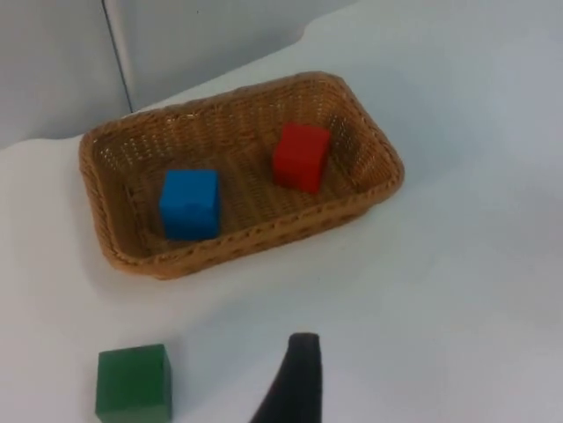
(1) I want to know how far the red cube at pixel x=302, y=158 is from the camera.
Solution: The red cube at pixel x=302, y=158 sits about 21.2 in away.
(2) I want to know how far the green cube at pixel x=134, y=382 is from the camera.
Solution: The green cube at pixel x=134, y=382 sits about 16.0 in away.
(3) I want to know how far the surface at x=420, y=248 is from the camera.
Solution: The surface at x=420, y=248 sits about 21.6 in away.
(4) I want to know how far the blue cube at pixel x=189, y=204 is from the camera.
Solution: The blue cube at pixel x=189, y=204 sits about 19.6 in away.
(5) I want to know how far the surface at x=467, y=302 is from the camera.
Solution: The surface at x=467, y=302 sits about 20.1 in away.
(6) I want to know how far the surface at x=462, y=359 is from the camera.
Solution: The surface at x=462, y=359 sits about 18.7 in away.
